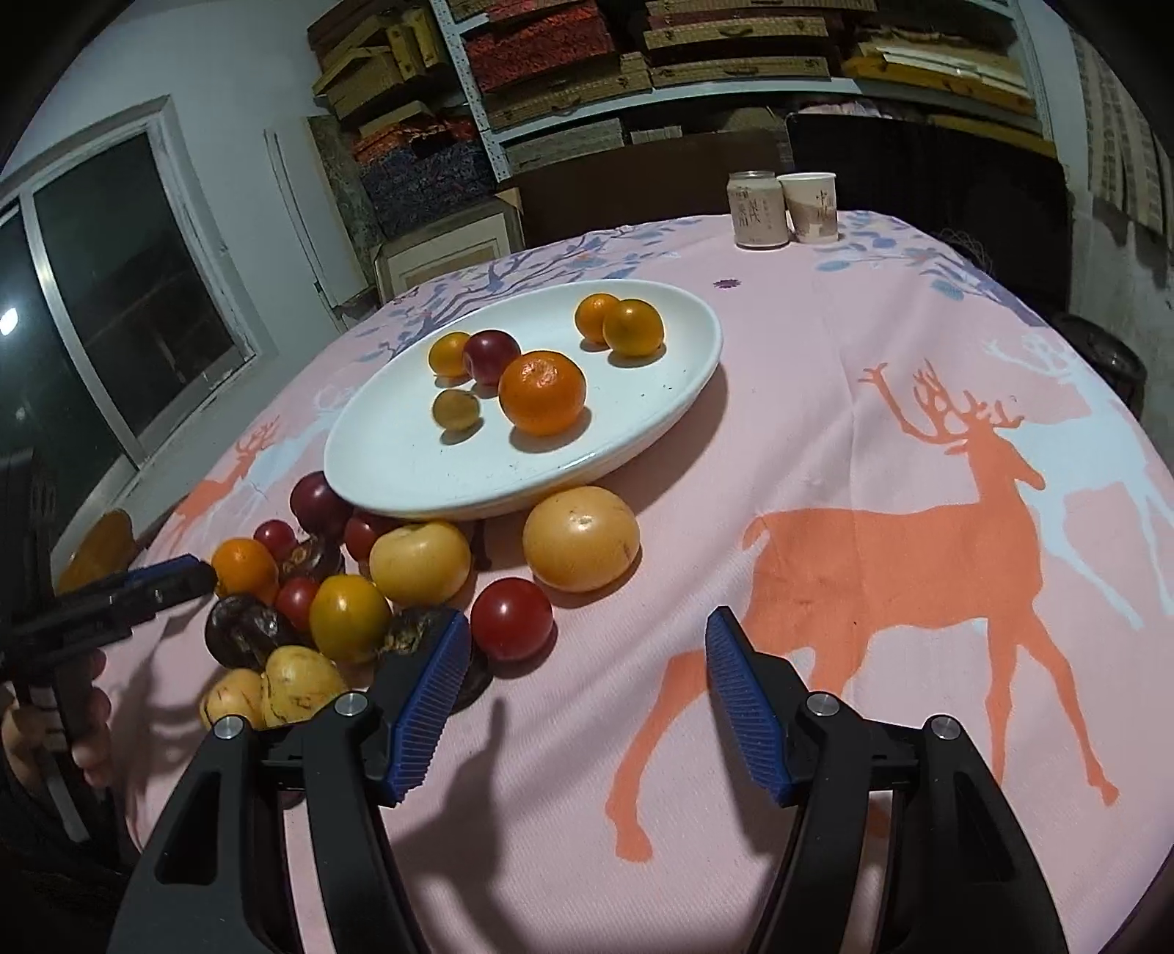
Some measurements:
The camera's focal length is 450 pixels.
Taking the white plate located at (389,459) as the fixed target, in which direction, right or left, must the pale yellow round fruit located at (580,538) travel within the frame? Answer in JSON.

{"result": "left"}

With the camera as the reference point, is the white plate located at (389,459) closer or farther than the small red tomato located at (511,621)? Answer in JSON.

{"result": "farther"}

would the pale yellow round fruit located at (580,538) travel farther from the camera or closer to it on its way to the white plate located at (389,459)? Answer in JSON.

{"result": "farther"}

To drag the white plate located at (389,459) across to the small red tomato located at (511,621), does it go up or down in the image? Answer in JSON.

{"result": "down"}

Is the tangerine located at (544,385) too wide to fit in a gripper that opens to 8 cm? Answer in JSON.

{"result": false}

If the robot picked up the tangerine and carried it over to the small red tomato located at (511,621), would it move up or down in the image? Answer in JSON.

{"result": "down"}

